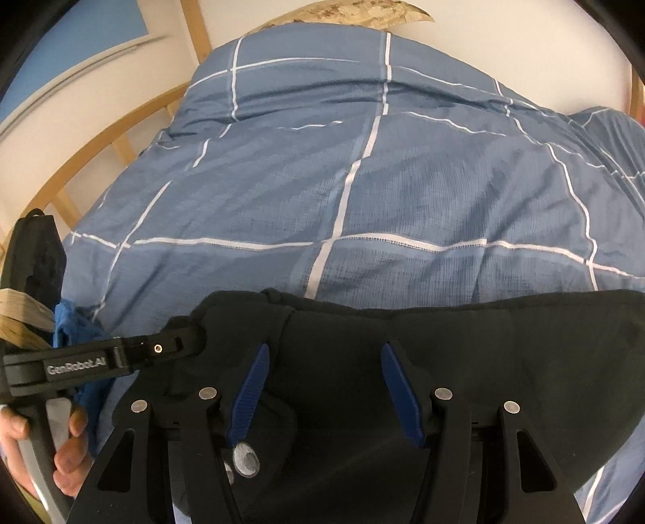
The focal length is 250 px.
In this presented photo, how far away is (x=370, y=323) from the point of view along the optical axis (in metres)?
0.13

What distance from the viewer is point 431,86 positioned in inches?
15.18

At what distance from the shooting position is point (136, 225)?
30.4 centimetres

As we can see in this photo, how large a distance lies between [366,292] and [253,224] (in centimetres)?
13.4

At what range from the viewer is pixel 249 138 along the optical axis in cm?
37.7

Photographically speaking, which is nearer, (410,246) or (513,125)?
(410,246)

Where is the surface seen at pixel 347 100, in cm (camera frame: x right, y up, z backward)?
(4.4, 35.8, -40.9)

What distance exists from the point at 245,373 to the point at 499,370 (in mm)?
142

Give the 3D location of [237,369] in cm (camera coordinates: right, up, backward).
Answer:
(-3.4, -3.5, -8.7)

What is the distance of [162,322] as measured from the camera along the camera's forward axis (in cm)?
20.4

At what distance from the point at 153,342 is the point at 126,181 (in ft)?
1.79

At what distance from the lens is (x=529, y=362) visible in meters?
0.12

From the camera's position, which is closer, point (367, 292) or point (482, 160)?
point (367, 292)

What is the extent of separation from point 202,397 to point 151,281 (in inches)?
9.58

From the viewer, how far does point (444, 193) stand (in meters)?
0.21

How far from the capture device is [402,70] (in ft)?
1.23

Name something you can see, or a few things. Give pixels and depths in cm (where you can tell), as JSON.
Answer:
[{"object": "patterned pillow", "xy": [355, 10]}, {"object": "blue checked duvet", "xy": [363, 181], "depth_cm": 24.4}, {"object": "black pants", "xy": [503, 346], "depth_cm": 12.5}]

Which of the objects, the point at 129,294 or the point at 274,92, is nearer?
the point at 129,294
